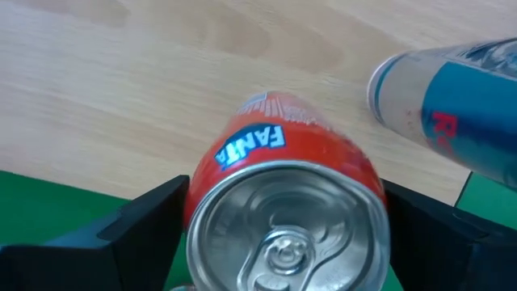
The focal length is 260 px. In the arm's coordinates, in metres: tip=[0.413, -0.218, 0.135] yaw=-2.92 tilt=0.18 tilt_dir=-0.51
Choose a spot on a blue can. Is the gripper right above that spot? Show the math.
Blue can: at (452, 96)
Where the gripper would land: (282, 190)
Gap right in the image ≈ 0.062 m
Gap up in the image ≈ 0.039 m
Image right, in the arm's axes = (cos(yaw), sin(yaw)) = (cos(-2.92), sin(-2.92)) = (-0.976, -0.220)
Image up, in the arm's axes = (-sin(yaw), cos(yaw)) = (0.220, -0.976)
Move = gap right × image right + gap up × image up = 0.062 × (-0.976, -0.220) + 0.039 × (0.220, -0.976) = (-0.052, -0.052) m
New position = tip + move = (0.413, -0.218) + (-0.052, -0.052) = (0.361, -0.270) m
Distance to move = √((-0.052)² + (-0.052)²) = 0.074 m
Lined up (within 0.02 m)? 0.074 ≥ 0.02, so no
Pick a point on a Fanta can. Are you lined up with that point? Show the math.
Fanta can: at (284, 194)
Where the gripper would land: (282, 190)
Gap right in the image ≈ 0.002 m
Gap up in the image ≈ 0.015 m
Image right, in the arm's axes = (cos(yaw), sin(yaw)) = (cos(-2.92), sin(-2.92)) = (-0.976, -0.220)
Image up, in the arm's axes = (-sin(yaw), cos(yaw)) = (0.220, -0.976)
Move = gap right × image right + gap up × image up = 0.002 × (-0.976, -0.220) + 0.015 × (0.220, -0.976) = (0.001, -0.015) m
New position = tip + move = (0.413, -0.218) + (0.001, -0.015) = (0.414, -0.233) m
Distance to move = √(0.001² + (-0.015)²) = 0.015 m
Lined up (within 0.02 m)? 0.015 < 0.02, so yes
